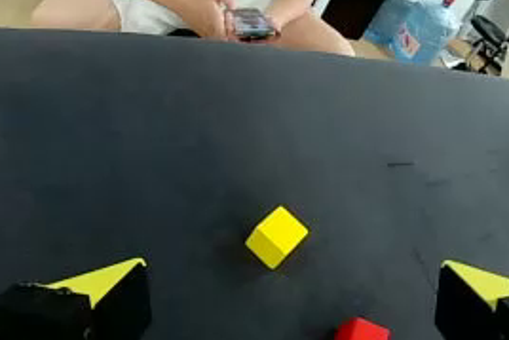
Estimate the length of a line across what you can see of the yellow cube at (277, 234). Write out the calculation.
True size ≈ 4.2 cm
Edges: (256, 256), (295, 217)
Apparent size = √((295 - 256)² + (256 - 217)²) = 55 px
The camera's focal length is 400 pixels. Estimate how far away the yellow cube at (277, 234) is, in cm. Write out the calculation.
Depth = focal length × true size / apparent size = 400 × 4.2 / 55 = 30.5 cm
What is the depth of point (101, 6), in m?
0.735
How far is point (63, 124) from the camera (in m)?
0.298
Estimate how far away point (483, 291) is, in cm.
8.1
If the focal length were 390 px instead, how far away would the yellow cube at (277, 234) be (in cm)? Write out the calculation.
Depth = focal length × true size / apparent size = 390 × 4.2 / 55 = 29.8 cm
